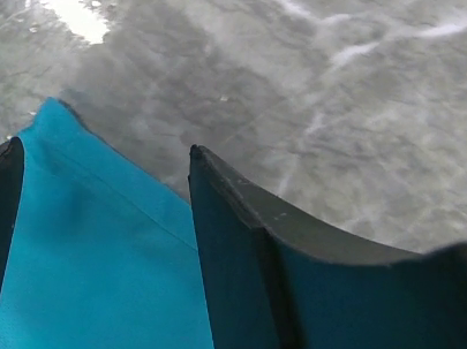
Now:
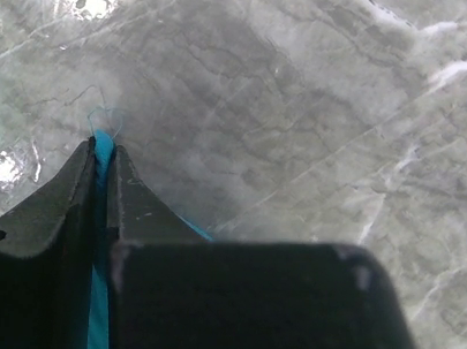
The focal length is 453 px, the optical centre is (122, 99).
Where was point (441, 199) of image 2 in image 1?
[343, 159]
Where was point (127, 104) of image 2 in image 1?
[85, 77]
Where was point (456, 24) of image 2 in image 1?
[349, 16]
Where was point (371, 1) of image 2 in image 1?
out of view
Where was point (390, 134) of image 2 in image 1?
[300, 104]
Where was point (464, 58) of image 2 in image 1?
[357, 43]
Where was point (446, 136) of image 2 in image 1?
[346, 106]
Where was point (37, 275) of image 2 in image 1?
on the gripper
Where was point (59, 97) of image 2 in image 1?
[30, 70]
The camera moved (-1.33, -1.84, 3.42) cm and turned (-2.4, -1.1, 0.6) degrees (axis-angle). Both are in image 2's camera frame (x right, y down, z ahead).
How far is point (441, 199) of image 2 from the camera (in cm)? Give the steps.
Match in image 1: (343, 159)
Lens distortion: small
Corrected for the turn = (343, 159) rotated by (2.4, 1.1, -0.6) degrees = (353, 138)
Disparity in x = 353 - 441 = -88 px
Pixels from centre = 353 - 122 = 231 px
Depth = (focal length * move right - pixels from centre * move ahead) / disparity = (453 * (-1.33) - 231 * 3.42) / (-88) = (-602.49 - 790.02) / (-88) = -1392.51 / (-88) = 15.8 cm
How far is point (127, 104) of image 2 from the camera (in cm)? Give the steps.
Match in image 1: (85, 77)
Lens distortion: small
Corrected for the turn = (85, 77) rotated by (2.4, 1.1, -0.6) degrees = (93, 58)
Disparity in y = 58 - 104 = -46 px
Pixels from centre = 58 - 99 = -41 px
Depth = (focal length * move down - pixels from centre * move ahead) / disparity = (453 * (-1.84) - (-41) * 3.42) / (-46) = (-833.52 - (-140.22)) / (-46) = -693.3 / (-46) = 15.1 cm
